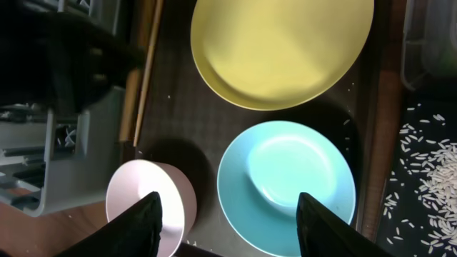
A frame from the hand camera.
Prompt: How much should the claw move across and up or down to aim at the round glossy yellow plate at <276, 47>?
[A] 53mm to the right, 46mm down [B] 53mm to the left, 46mm down [C] 53mm to the left, 46mm up [D] 53mm to the right, 46mm up
Response: [D]

Prompt: How far apart are the fingertips and the dark brown serving tray at <194, 123>?
[A] 204mm [B] 63mm [C] 93mm [D] 138mm
Response: [A]

Prompt: How far in front of the tool tip does the round glossy yellow plate sit along the tool axis, ignoring sideways offset?
[A] 191mm [B] 387mm [C] 785mm
Response: [A]

Prompt: Left or right of the claw is the light blue bowl at <281, 161>?
[A] left [B] right
Response: [B]

Prompt: How far laterally do the gripper fingers have to travel to be aligned with the white bowl at <141, 177>?
[A] 111mm to the left [B] 111mm to the right
Response: [A]

